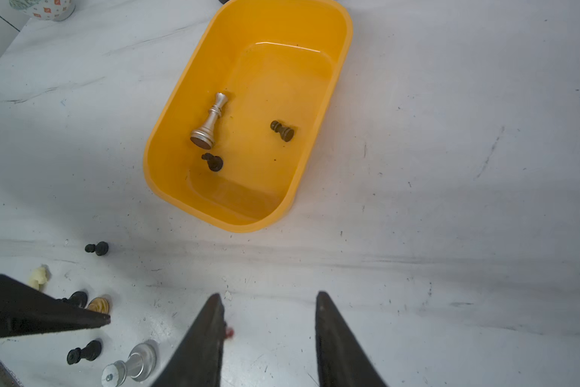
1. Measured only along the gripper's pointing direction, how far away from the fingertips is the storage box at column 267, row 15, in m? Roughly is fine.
0.29
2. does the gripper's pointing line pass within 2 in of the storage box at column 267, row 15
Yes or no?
No
